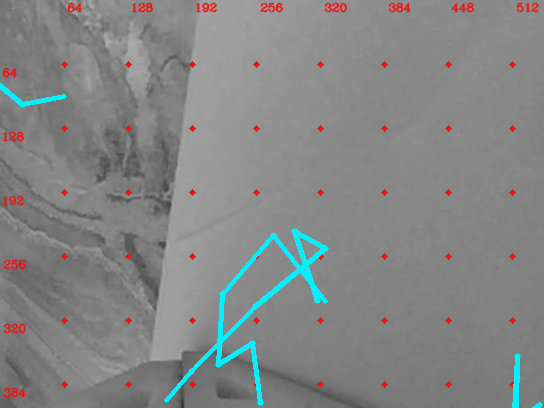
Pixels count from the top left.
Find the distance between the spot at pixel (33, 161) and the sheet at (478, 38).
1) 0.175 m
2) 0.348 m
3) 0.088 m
3) 0.088 m

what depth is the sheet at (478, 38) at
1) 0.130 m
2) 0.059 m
2) 0.059 m

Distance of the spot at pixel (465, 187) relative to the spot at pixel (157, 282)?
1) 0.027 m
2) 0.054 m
2) 0.054 m

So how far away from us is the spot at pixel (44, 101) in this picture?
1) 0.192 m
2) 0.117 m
2) 0.117 m

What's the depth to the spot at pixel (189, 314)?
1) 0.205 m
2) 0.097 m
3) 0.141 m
2) 0.097 m

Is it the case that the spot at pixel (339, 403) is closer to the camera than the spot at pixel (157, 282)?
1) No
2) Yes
2) Yes

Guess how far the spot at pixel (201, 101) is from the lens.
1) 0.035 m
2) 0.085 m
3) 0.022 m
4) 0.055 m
2) 0.085 m

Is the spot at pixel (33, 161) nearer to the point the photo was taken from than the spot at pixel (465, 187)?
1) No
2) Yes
1) No

